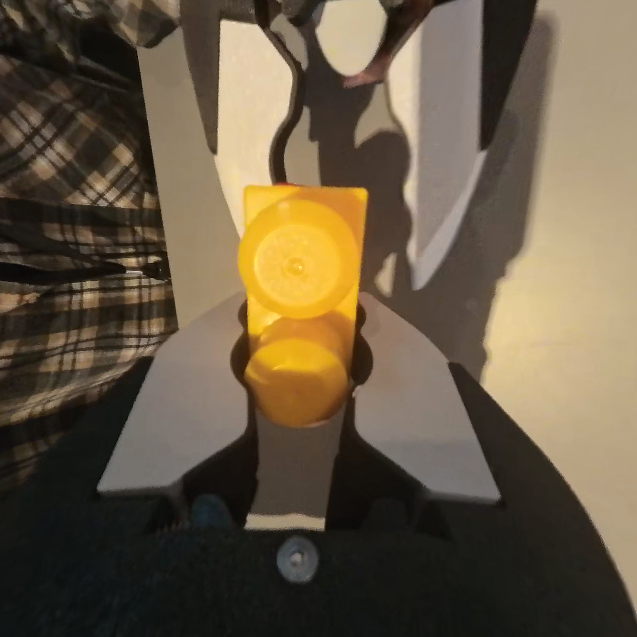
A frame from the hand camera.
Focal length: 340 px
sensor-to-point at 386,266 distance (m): 0.244
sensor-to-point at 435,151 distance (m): 0.119
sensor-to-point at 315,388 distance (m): 0.085
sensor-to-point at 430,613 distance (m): 0.045
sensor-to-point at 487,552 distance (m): 0.055
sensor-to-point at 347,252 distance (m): 0.074
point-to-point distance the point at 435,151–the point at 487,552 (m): 0.113
